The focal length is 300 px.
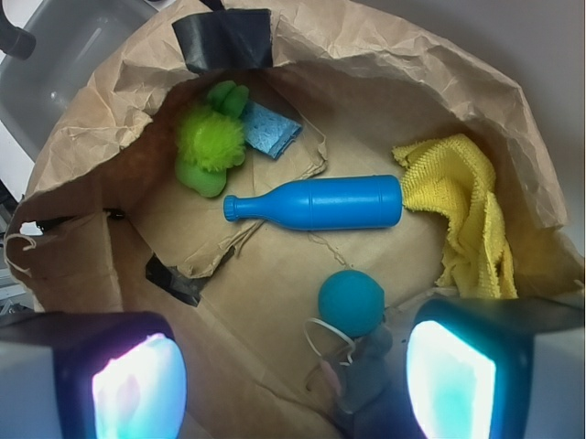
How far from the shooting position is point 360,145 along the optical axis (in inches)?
8.36

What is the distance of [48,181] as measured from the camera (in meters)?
0.116

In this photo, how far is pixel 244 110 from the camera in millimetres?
202

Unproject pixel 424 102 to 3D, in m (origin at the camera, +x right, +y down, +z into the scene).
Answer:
(0.083, -0.069, 0.168)

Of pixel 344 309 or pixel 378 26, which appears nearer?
pixel 378 26

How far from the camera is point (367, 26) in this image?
11.9 cm

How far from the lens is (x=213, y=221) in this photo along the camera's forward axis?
22.7 centimetres

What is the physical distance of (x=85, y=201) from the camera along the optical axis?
161 millimetres

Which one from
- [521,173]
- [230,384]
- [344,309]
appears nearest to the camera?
[521,173]

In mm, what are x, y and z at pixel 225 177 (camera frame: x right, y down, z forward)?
(-38, -33, 215)

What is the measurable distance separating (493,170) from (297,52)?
0.111 metres

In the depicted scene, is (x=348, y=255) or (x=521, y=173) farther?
(x=348, y=255)

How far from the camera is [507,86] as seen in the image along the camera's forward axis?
116 mm

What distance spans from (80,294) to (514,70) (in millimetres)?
316

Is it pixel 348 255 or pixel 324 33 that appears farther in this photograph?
pixel 348 255

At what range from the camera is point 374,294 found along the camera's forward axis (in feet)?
0.585

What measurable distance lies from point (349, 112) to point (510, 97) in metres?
0.106

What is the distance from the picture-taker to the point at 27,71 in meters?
0.325

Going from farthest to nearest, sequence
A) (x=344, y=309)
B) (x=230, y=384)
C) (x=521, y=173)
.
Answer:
1. (x=230, y=384)
2. (x=344, y=309)
3. (x=521, y=173)

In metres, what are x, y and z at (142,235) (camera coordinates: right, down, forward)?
(-0.107, 0.009, 0.235)

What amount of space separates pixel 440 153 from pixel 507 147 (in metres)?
0.050

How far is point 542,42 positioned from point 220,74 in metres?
0.238

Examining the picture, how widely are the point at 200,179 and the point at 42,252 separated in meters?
0.103
